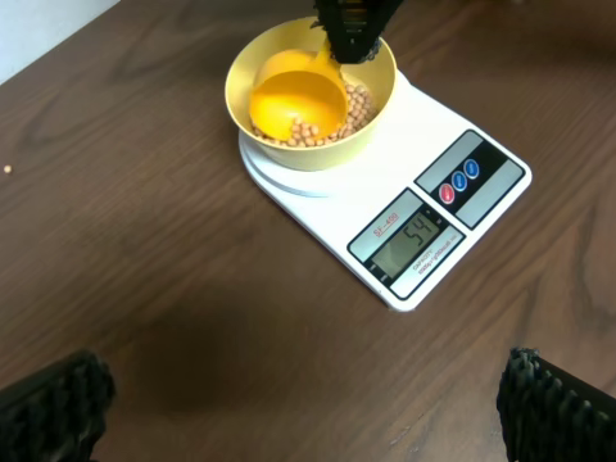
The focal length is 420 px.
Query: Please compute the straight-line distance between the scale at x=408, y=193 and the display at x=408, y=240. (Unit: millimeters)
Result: distance from the scale at x=408, y=193 to the display at x=408, y=240 is roughly 37 millimeters
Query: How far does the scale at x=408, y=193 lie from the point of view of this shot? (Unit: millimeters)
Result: Along the camera's viewing axis, the scale at x=408, y=193 is 308 millimeters out.
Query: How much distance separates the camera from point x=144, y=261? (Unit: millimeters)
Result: The distance from the camera to point x=144, y=261 is 331 millimeters.
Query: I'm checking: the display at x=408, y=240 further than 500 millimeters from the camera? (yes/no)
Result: No.
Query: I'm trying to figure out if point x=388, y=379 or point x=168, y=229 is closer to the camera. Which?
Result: The nearer to the camera, of point x=388, y=379 and point x=168, y=229, is point x=388, y=379.
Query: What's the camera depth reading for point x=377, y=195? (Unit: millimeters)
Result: Along the camera's viewing axis, point x=377, y=195 is 308 millimeters out.
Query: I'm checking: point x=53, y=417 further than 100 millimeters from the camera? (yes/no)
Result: No.
